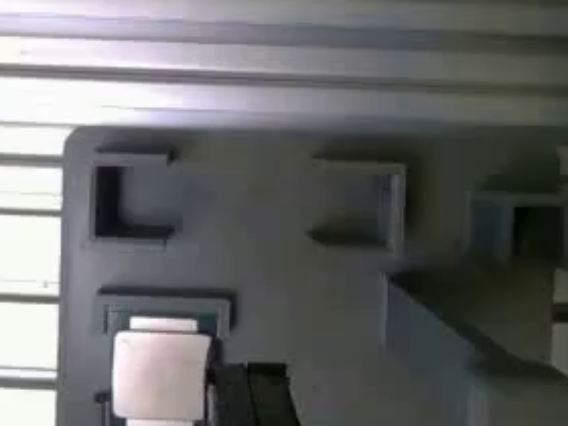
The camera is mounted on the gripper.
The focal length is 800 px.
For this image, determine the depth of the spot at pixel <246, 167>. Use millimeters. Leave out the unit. 350
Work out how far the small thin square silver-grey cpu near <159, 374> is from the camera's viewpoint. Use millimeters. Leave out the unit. 341
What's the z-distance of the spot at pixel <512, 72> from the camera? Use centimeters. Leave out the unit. 36.4
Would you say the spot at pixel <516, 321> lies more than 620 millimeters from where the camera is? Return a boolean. false
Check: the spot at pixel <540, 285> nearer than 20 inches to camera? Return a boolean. true
